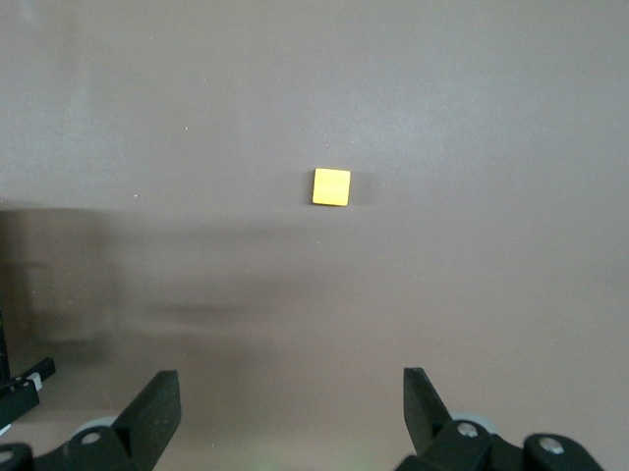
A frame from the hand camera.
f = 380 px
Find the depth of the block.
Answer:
About 0.546 meters
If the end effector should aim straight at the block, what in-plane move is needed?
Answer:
Right by 0.034 meters, up by 0.080 meters
